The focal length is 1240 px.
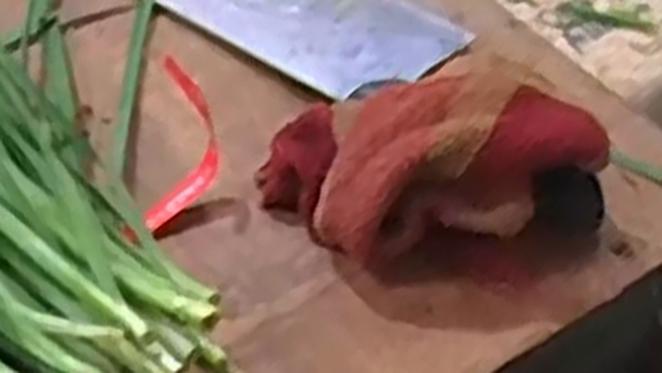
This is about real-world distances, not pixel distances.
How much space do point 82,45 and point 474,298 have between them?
0.232 metres

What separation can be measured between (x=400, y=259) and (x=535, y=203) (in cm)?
6.0

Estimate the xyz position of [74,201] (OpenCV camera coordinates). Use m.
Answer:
(-0.088, 0.005, 0.435)

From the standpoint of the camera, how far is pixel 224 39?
1.956ft

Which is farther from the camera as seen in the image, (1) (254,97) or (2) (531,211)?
(1) (254,97)

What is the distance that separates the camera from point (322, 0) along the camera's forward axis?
2.026ft

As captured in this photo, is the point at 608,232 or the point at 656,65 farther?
the point at 656,65

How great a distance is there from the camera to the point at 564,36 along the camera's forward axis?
62.9 cm

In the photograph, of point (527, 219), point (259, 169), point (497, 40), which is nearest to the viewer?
point (527, 219)

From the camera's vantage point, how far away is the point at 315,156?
20.19 inches

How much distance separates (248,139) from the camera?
1.805ft

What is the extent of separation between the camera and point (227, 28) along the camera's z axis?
0.601 meters

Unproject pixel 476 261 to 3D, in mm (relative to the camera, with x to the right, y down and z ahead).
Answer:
(58, 30, 495)

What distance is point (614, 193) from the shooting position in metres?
0.525

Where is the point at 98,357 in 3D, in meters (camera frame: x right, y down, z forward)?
(-0.072, 0.054, 0.397)

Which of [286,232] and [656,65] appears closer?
[286,232]

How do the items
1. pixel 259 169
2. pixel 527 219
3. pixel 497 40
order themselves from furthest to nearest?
1. pixel 497 40
2. pixel 259 169
3. pixel 527 219

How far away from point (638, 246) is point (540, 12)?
0.185 metres

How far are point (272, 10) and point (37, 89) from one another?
0.121m

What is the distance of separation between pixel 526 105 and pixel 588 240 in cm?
6.5

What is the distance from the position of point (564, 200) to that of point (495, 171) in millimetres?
49

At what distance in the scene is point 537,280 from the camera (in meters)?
0.491

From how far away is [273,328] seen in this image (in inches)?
18.91
